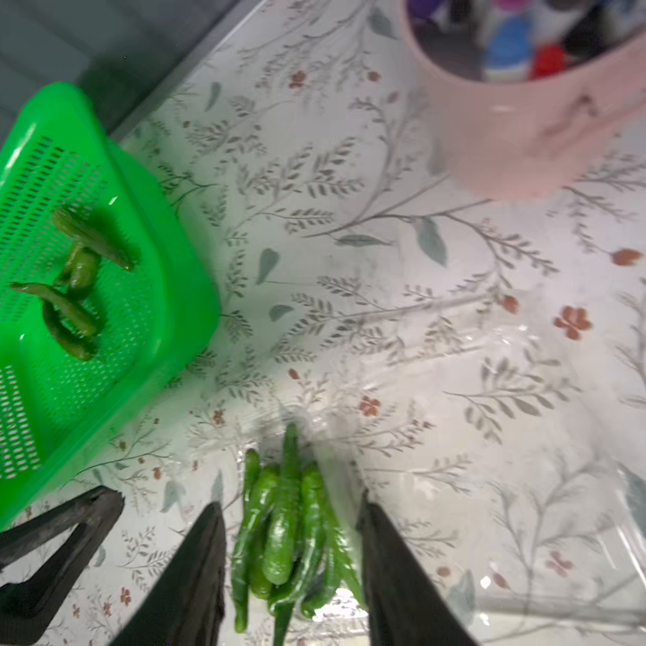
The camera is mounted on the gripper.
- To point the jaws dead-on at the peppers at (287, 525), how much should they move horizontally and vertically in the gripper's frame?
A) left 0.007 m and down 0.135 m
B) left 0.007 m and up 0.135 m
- A
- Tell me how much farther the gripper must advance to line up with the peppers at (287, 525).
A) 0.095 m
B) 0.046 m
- A
